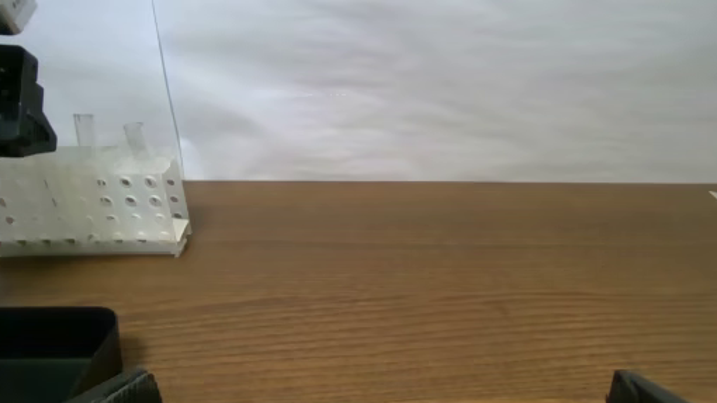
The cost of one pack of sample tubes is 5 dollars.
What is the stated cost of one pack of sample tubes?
The stated cost is 5 dollars.

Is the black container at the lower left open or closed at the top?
Open at the top.

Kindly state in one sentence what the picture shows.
The picture shows a mostly bare wood-grain tabletop before a white backdrop, with a white perforated rack and a black container on the left side.

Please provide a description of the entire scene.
A brown wood-grain surface fills the lower part of the view, with a plain white backdrop behind it. A white perforated rack holding clear tubes stands at the left, with a black open-topped container nearer the camera. Dark gripper tips are visible along the bottom edge, and part of a black object appears at the upper left.

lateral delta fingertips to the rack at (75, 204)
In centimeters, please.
left by 30.3

